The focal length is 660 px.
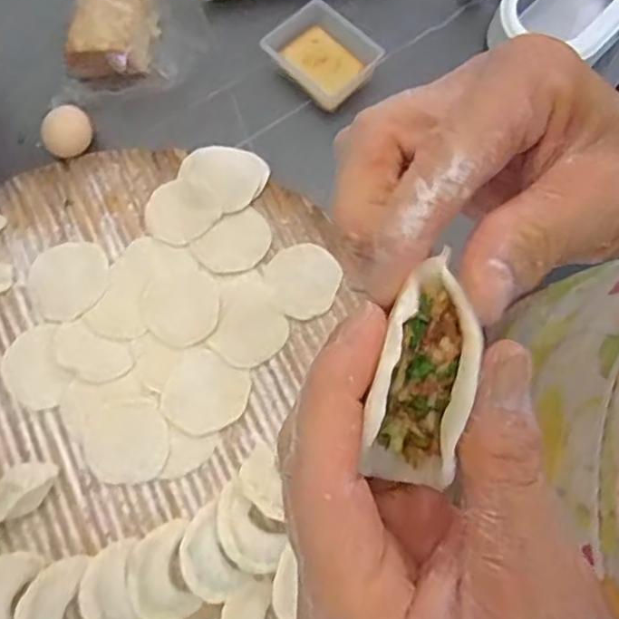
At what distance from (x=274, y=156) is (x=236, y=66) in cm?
9.3

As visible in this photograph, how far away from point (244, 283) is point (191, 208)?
0.251 feet

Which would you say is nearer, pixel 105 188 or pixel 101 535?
pixel 101 535

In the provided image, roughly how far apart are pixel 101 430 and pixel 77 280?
0.118 meters

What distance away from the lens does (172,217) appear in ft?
1.782

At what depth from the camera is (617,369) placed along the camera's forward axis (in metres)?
0.396

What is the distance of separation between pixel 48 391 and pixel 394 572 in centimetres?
41.9

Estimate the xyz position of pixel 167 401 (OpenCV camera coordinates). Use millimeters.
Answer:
(-104, 62, 514)

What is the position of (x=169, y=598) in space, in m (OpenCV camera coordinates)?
(-0.090, 0.184, 0.481)

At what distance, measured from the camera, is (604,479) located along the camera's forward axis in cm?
37.9

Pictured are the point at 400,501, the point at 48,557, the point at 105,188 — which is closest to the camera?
the point at 400,501

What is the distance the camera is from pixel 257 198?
0.546 m

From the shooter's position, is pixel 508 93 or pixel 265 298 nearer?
pixel 508 93

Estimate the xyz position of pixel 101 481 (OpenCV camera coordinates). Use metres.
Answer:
(-0.147, 0.116, 0.510)

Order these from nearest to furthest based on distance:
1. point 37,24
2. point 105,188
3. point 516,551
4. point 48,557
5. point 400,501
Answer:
point 516,551 → point 400,501 → point 48,557 → point 105,188 → point 37,24

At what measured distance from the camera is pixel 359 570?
15.2cm

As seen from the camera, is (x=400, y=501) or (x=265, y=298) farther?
(x=265, y=298)

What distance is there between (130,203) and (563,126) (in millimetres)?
443

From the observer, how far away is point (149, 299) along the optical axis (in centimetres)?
53.2

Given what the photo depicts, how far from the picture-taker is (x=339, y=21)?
0.565 m

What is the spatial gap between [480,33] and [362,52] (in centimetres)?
12.6

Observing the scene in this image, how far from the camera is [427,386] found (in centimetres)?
16.2

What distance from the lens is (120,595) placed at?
486mm
